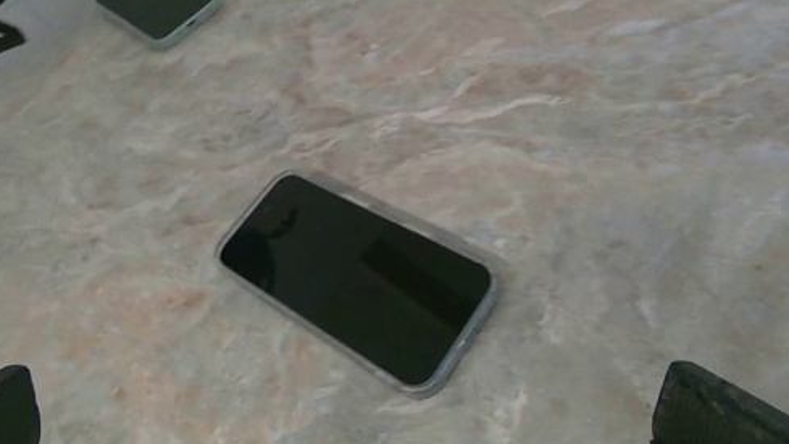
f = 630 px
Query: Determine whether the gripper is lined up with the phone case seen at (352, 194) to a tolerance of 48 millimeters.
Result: No.
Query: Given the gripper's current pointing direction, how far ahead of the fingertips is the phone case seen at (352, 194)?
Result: Around 260 millimeters.
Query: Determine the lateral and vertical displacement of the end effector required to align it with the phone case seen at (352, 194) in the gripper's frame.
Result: 5 millimeters to the right, 106 millimeters down.
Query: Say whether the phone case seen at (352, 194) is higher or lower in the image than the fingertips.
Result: Higher.
